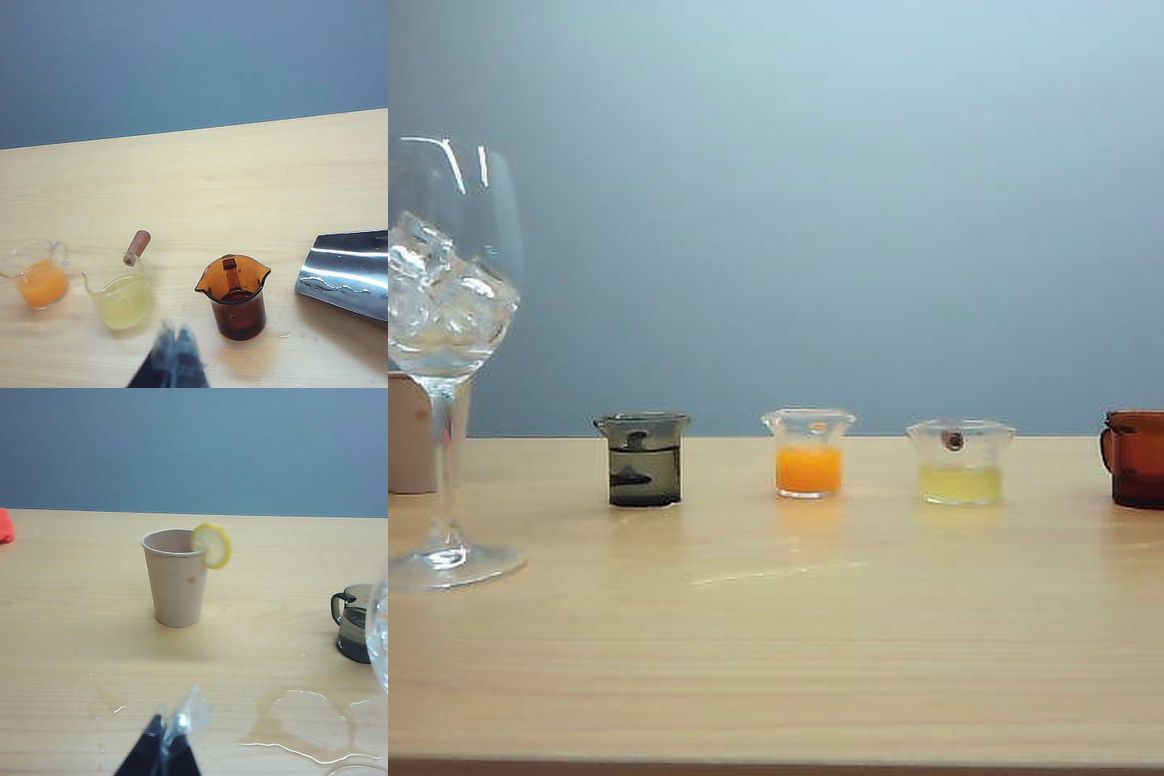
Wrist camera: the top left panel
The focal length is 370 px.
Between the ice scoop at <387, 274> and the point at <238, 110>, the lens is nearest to the ice scoop at <387, 274>.
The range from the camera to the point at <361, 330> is 33 centimeters.
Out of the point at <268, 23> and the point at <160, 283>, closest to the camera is the point at <160, 283>.
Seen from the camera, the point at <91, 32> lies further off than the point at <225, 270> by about 124 centimeters.
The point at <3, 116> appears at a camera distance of 196 centimeters.
